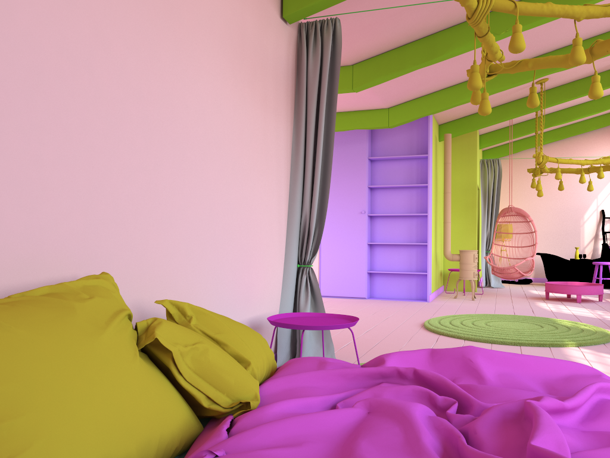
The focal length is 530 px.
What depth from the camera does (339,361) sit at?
248 cm

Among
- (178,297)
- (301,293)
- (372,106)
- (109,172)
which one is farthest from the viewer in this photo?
(372,106)

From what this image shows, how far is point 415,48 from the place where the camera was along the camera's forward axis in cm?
568

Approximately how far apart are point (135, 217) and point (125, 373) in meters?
1.07

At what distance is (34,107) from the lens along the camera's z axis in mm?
1921

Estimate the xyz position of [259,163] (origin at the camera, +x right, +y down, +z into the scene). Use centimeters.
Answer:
(-32, -50, 371)

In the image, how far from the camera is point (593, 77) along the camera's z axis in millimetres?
3904

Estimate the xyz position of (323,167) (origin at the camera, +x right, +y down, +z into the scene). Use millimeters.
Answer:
(149, -549, 4322)

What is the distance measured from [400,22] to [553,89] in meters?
4.95

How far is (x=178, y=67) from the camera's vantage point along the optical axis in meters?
2.77

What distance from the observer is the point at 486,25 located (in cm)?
354

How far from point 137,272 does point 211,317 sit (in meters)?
0.43

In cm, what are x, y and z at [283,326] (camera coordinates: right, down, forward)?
(-13, 55, 320)

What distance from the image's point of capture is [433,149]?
8892 millimetres

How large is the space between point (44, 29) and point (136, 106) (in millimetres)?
556

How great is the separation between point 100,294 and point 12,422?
643 millimetres

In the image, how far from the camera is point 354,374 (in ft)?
6.81

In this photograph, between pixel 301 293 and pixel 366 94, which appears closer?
pixel 301 293

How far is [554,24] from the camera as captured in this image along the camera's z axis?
6.16 m

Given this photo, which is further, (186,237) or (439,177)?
(439,177)

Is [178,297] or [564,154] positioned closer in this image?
[178,297]

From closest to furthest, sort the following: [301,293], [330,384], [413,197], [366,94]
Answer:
[330,384]
[301,293]
[366,94]
[413,197]

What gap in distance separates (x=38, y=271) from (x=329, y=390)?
3.86 feet
